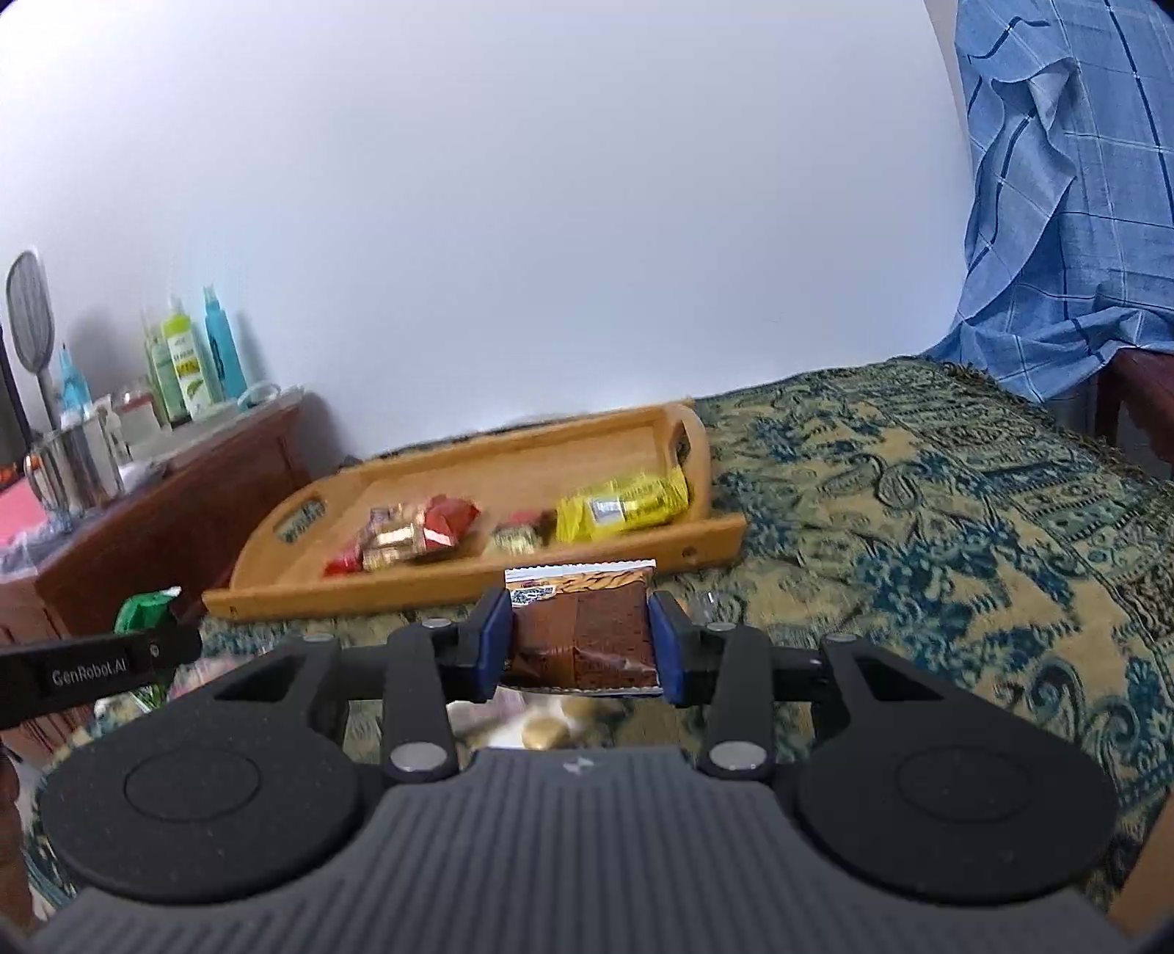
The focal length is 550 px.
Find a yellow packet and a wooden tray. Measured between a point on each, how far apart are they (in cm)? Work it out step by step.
Yellow packet: pixel (637, 501), depth ≈ 31.7 cm
Wooden tray: pixel (532, 468), depth ≈ 48.3 cm
Offset across the image ≈ 7.9 cm
Depth offset = 48.3 - 31.7 = 16.6 cm
Distance = √(offset across the image² + depth offset²) = √(7.9² + 16.6²) = 18.4 cm
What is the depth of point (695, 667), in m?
0.09
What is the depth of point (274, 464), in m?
0.65
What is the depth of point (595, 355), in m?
0.71
